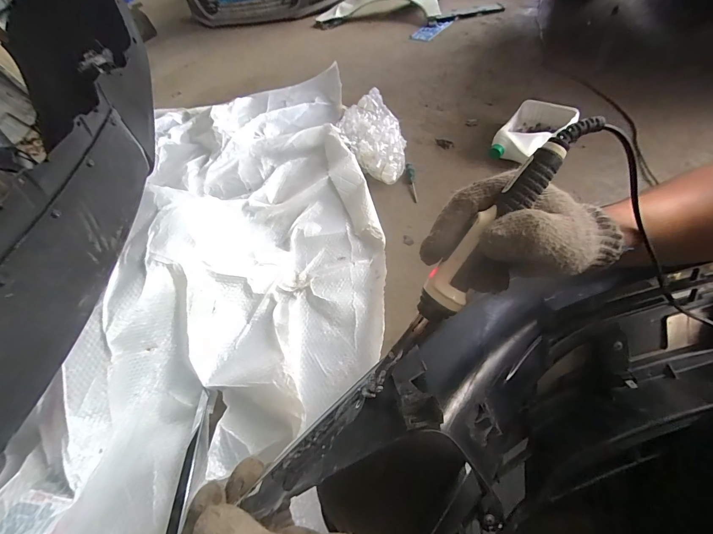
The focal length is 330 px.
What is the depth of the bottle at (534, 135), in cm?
121.0
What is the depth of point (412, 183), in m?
1.175
